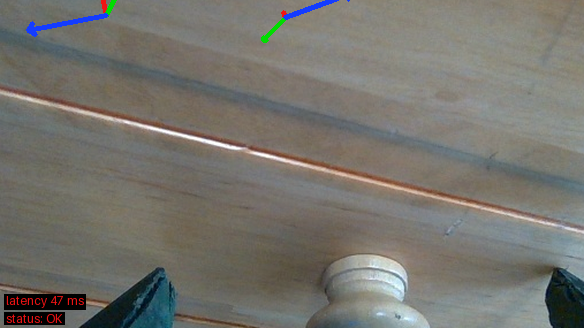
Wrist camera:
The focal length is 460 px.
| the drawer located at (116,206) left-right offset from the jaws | 4 cm left |
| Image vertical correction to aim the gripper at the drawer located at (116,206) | Up |
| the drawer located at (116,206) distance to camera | 9 cm |
